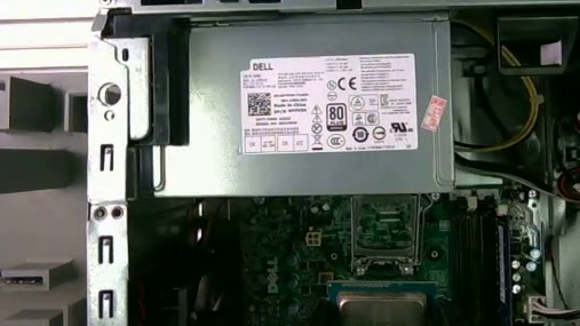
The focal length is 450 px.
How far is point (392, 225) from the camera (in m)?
0.34
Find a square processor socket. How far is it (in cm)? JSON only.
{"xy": [383, 323], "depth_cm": 14.8}
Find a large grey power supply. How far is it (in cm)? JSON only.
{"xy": [332, 104], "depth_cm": 20.0}
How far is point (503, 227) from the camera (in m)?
0.31
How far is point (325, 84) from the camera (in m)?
0.20
